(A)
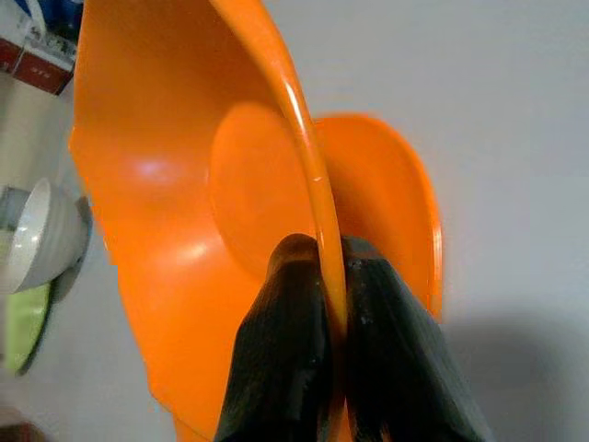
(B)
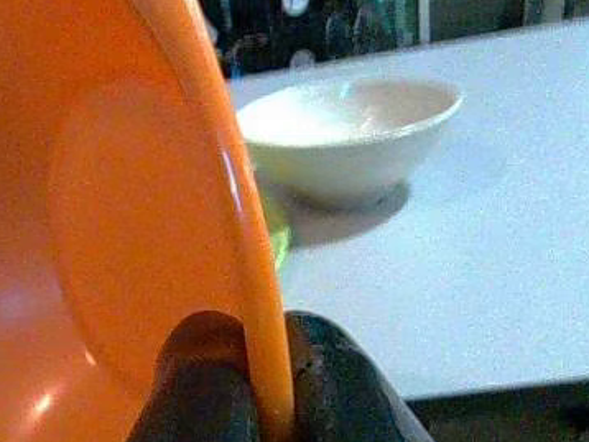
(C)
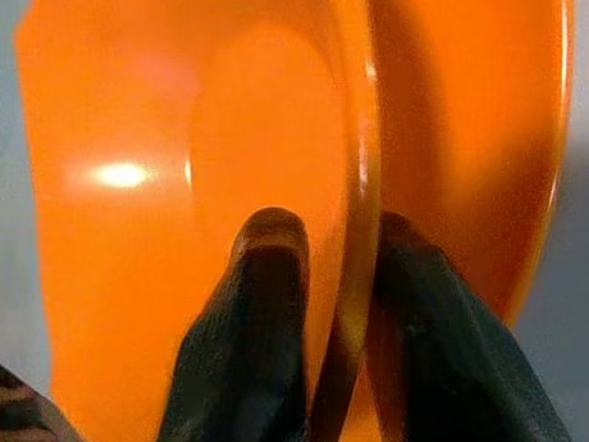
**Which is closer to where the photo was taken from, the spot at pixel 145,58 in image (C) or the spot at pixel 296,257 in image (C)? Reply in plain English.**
Of the spot at pixel 145,58 in image (C) and the spot at pixel 296,257 in image (C), the one in front from the camera's view is the spot at pixel 296,257 in image (C).

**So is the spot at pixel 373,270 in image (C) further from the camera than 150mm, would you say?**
nope

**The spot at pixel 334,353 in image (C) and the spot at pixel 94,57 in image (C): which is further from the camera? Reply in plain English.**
Out of the spot at pixel 334,353 in image (C) and the spot at pixel 94,57 in image (C), the one further from the camera is the spot at pixel 94,57 in image (C).

